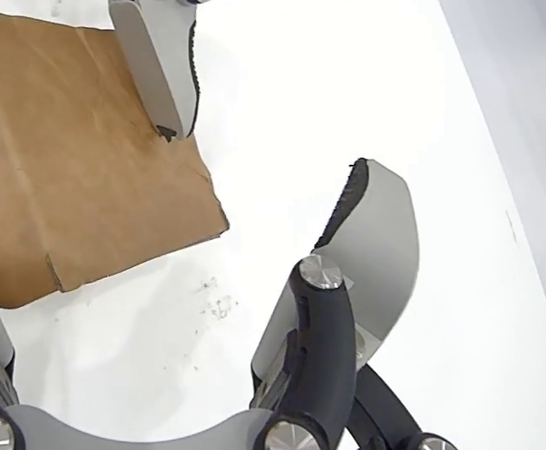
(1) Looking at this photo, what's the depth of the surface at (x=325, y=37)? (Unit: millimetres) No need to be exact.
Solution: 321
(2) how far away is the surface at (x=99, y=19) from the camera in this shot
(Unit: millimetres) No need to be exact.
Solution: 216
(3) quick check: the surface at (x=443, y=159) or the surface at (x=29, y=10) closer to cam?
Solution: surface at (x=29, y=10)
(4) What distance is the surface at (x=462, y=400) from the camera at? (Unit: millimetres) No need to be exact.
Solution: 360
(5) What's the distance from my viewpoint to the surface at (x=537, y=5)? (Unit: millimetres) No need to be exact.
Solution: 2089
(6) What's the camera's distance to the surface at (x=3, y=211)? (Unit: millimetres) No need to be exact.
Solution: 87
